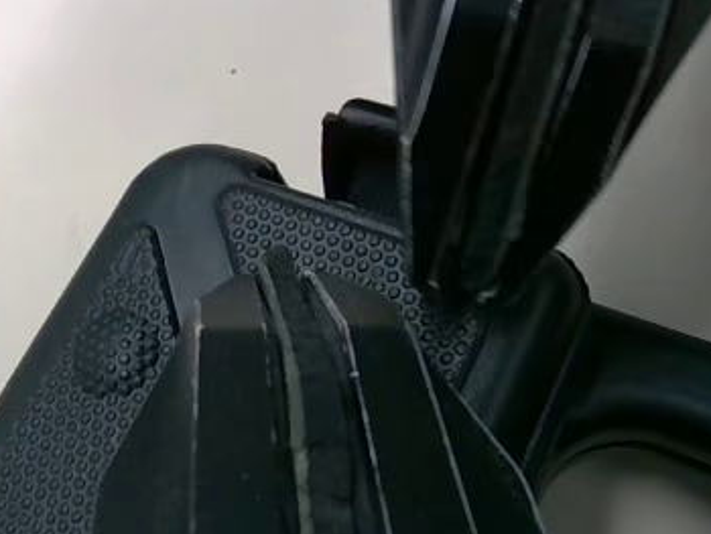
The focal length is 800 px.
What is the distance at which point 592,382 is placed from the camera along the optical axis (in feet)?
0.34

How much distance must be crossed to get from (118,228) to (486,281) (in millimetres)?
56

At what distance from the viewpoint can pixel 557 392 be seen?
0.10m

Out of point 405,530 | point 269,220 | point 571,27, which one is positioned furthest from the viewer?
point 269,220

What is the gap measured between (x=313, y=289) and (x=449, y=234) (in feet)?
0.06

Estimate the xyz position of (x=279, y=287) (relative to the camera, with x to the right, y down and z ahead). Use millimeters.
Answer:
(-8, 2, 87)

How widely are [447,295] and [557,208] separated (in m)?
0.02

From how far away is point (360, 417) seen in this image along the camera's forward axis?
0.208ft

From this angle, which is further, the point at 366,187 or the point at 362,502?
the point at 366,187

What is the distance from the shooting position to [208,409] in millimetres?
61

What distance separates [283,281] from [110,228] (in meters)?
0.04

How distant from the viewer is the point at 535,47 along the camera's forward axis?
0.08 metres

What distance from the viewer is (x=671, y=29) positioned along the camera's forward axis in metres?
0.08

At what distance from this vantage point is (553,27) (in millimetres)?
79

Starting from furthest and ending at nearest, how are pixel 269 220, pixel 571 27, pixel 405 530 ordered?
pixel 269 220 > pixel 571 27 > pixel 405 530

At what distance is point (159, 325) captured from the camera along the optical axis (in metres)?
0.11

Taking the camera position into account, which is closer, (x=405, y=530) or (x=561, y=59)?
(x=405, y=530)

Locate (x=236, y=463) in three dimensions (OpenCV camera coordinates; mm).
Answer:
(-9, 15, 58)

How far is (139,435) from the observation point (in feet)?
0.21

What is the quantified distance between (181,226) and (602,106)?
59 millimetres

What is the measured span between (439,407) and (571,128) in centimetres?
3.3

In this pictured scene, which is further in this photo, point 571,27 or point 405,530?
point 571,27

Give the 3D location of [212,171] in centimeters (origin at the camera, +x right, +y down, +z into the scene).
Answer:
(-2.1, -1.4, 11.6)
